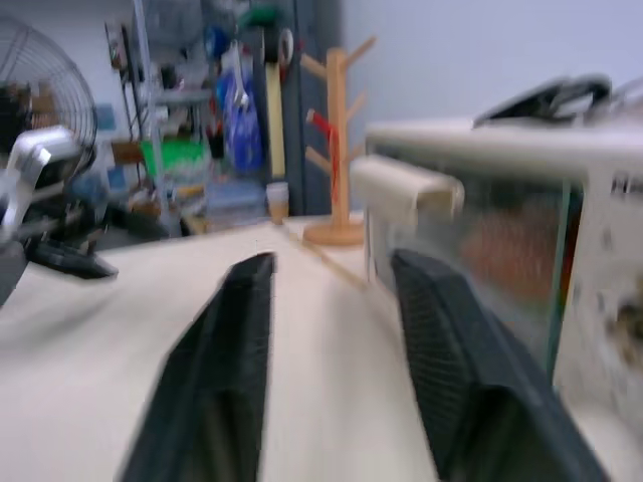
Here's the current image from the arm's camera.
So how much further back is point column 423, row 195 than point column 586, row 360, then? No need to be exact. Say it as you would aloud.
six centimetres
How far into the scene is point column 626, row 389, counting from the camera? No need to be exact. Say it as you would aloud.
fourteen centimetres
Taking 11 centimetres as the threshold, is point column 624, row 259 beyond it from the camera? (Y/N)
Y
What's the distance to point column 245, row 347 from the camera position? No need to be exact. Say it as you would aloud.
six centimetres
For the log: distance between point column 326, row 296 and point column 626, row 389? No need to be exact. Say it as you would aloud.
thirty-six centimetres
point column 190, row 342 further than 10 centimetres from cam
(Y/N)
N
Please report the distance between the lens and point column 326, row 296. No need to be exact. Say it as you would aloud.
forty-nine centimetres
